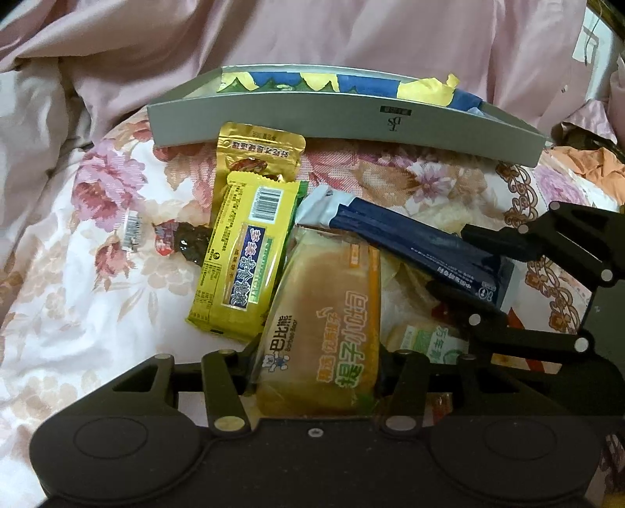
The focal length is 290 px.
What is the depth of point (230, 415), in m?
0.062
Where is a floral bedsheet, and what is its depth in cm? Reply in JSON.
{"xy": [78, 274], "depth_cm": 18.5}
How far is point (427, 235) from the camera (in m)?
0.175
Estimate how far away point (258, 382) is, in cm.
9.6
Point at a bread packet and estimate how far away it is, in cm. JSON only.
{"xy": [324, 332], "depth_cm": 11.1}
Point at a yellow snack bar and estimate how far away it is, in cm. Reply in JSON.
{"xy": [246, 262], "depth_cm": 17.5}
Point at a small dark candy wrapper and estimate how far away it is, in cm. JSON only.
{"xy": [184, 242], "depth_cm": 19.1}
